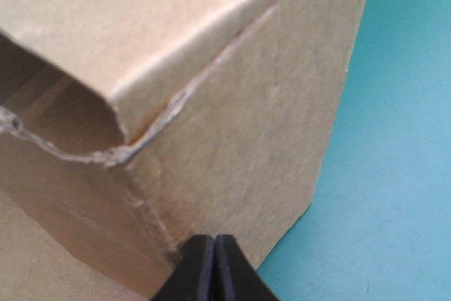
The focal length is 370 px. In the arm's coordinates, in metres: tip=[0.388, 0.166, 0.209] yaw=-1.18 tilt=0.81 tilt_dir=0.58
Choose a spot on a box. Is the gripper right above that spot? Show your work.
Box: at (142, 124)
Going straight down, the gripper lands at: (247, 297)
Error right in the picture ≈ -0.004 m
Error up in the picture ≈ 0.017 m
Picture right, in the arm's axes = (cos(yaw), sin(yaw)) = (cos(-1.18), sin(-1.18)) = (0.381, -0.925)
Picture up, in the arm's axes = (-sin(yaw), cos(yaw)) = (0.925, 0.381)
Move = error right × picture right + error up × picture up = -0.004 × (0.381, -0.925) + 0.017 × (0.925, 0.381) = (0.014, 0.010) m
New position = tip + move = (0.388, 0.166) + (0.014, 0.010) = (0.402, 0.176) m
Length of the move = √(0.014² + 0.010²) = 0.017 m
Lined up (within 0.02 m)? 0.017 < 0.02, so yes
